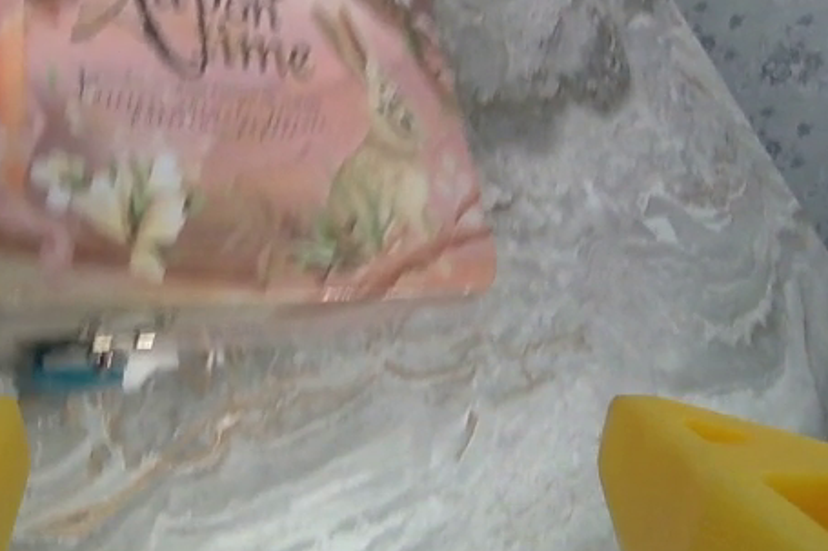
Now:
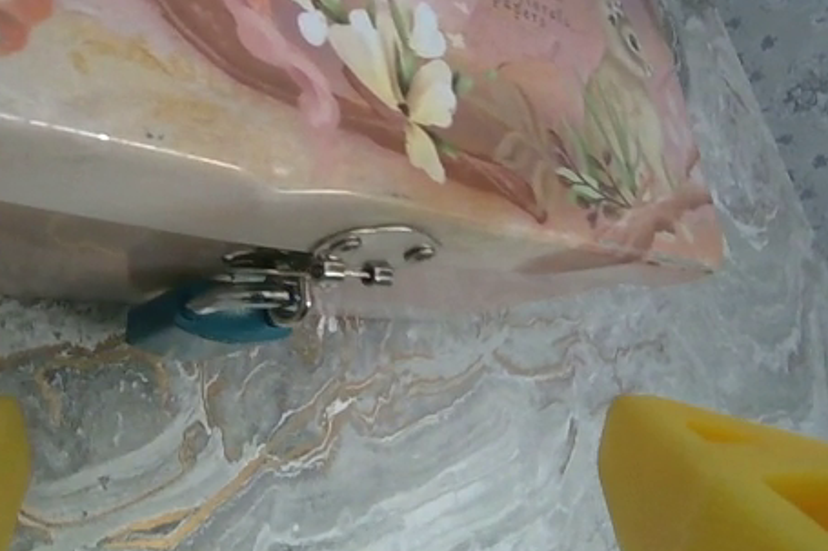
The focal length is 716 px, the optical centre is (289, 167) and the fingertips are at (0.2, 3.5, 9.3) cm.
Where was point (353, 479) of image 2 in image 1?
[242, 475]
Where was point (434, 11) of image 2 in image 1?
[173, 157]
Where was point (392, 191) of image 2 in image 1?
[111, 296]
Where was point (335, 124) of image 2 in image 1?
[69, 261]
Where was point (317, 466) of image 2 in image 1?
[208, 467]
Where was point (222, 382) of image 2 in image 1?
[123, 411]
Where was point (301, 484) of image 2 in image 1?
[193, 481]
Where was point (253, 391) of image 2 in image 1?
[150, 416]
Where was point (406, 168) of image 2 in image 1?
[127, 277]
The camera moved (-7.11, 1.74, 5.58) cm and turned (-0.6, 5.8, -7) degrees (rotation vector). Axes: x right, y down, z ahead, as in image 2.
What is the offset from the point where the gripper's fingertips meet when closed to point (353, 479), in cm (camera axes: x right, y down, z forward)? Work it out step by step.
In image 1: (242, 475)
Lens distortion: small
With the camera's turn undone = (242, 475) rotated by (0.6, -5.8, 7) degrees = (132, 458)
Disparity in x = 132 - 353 = -221 px
Pixels from centre = 132 - 289 = -157 px
Depth = (focal length · move right - pixels from centre · move ahead) / disparity = (716 · (-7.11) - (-157) · 5.58) / (-221) = (-5090.76 - (-876.06)) / (-221) = -4214.7 / (-221) = 19.1 cm
Right of the camera = (x - centre x) · depth / focal length = (353 - 289) · 19.1 / 716 = 1.7 cm
Down from the camera = (y - centre y) · depth / focal length = (479 - 167) · 19.1 / 716 = 8.3 cm
From the fingertips = (right, down, depth) - fingertips = (1.7, 8.3, 19.1) - (0.2, 3.5, 9.3) = (1.5, 4.8, 9.8) cm
Between the fingers? no
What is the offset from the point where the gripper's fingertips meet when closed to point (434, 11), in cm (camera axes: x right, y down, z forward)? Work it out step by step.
In image 1: (173, 157)
Lens distortion: small
With the camera's turn undone = (173, 157) rotated by (0.6, -5.8, 7) degrees = (100, 130)
Disparity in x = 100 - 434 = -334 px
Pixels from centre = 100 - 289 = -189 px
Depth = (focal length · move right - pixels from centre · move ahead) / disparity = (716 · (-7.11) - (-189) · 5.58) / (-334) = (-5090.76 - (-1054.62)) / (-334) = -4036.14 / (-334) = 12.1 cm
Right of the camera = (x - centre x) · depth / focal length = (434 - 289) · 12.1 / 716 = 2.5 cm
Down from the camera = (y - centre y) · depth / focal length = (11 - 167) · 12.1 / 716 = -2.6 cm
From the fingertips = (right, down, depth) - fingertips = (2.5, -2.6, 12.1) - (0.2, 3.5, 9.3) = (2.3, -6.1, 2.8) cm
Between the fingers? no
